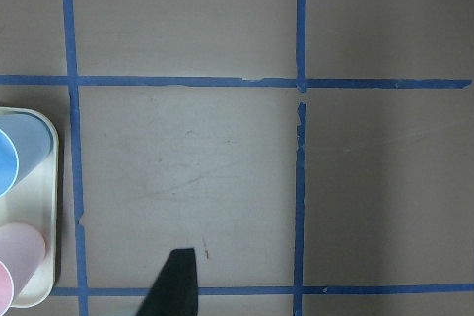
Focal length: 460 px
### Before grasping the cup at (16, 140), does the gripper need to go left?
yep

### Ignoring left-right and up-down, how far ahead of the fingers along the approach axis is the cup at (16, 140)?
Still 0.244 meters.

